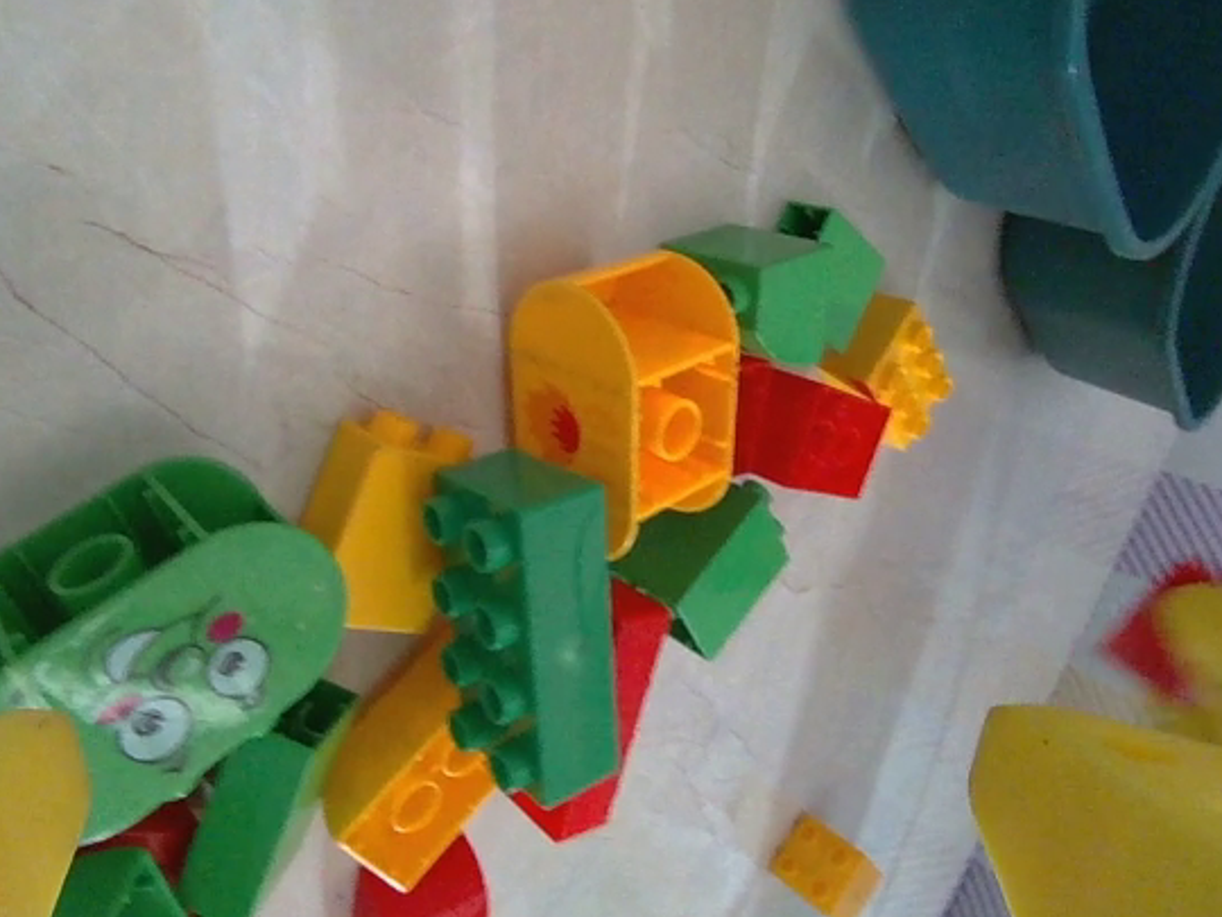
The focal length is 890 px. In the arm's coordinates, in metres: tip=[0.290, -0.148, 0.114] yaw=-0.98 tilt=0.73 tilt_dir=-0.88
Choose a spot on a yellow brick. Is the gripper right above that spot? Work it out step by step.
Yellow brick: at (374, 483)
Going straight down, the gripper lands at: (246, 531)
Offset right in the image ≈ 0.032 m
Offset up in the image ≈ -0.008 m, after correcting for the viewing angle (in raw pixels, the point is above the landing spot)
Image right, in the arm's axes = (cos(yaw), sin(yaw)) = (cos(-0.98), sin(-0.98)) = (0.557, -0.830)
Image up, in the arm's axes = (-sin(yaw), cos(yaw)) = (0.830, 0.557)
Move = offset right × image right + offset up × image up = 0.032 × (0.557, -0.830) + (-0.008) × (0.830, 0.557) = (0.011, -0.031) m
Target = tip + move = (0.290, -0.148) + (0.011, -0.031) = (0.301, -0.179) m
Length of the move = √(0.011² + (-0.031)²) = 0.033 m
Lined up (within 0.02 m)? 0.033 ≥ 0.02, so no
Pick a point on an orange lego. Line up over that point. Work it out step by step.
Orange lego: at (625, 349)
Going straight down, the gripper lands at: (246, 531)
Offset right in the image ≈ 0.072 m
Offset up in the image ≈ 0.017 m
Image right, in the arm's axes = (cos(yaw), sin(yaw)) = (cos(-0.98), sin(-0.98)) = (0.557, -0.830)
Image up, in the arm's axes = (-sin(yaw), cos(yaw)) = (0.830, 0.557)
Move = offset right × image right + offset up × image up = 0.072 × (0.557, -0.830) + 0.017 × (0.830, 0.557) = (0.054, -0.050) m
Target = tip + move = (0.290, -0.148) + (0.054, -0.050) = (0.344, -0.198) m
Length of the move = √(0.054² + (-0.050)²) = 0.074 m
Lined up to begin with (within 0.02 m)? 0.074 ≥ 0.02, so no
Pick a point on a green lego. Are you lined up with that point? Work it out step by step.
Green lego: at (519, 524)
Going straight down, the gripper lands at: (246, 531)
Offset right in the image ≈ 0.042 m
Offset up in the image ≈ -0.008 m
Image right, in the arm's axes = (cos(yaw), sin(yaw)) = (cos(-0.98), sin(-0.98)) = (0.557, -0.830)
Image up, in the arm's axes = (-sin(yaw), cos(yaw)) = (0.830, 0.557)
Move = offset right × image right + offset up × image up = 0.042 × (0.557, -0.830) + (-0.008) × (0.830, 0.557) = (0.017, -0.039) m
Target = tip + move = (0.290, -0.148) + (0.017, -0.039) = (0.307, -0.187) m
Length of the move = √(0.017² + (-0.039)²) = 0.043 m
Lined up (within 0.02 m)? 0.043 ≥ 0.02, so no
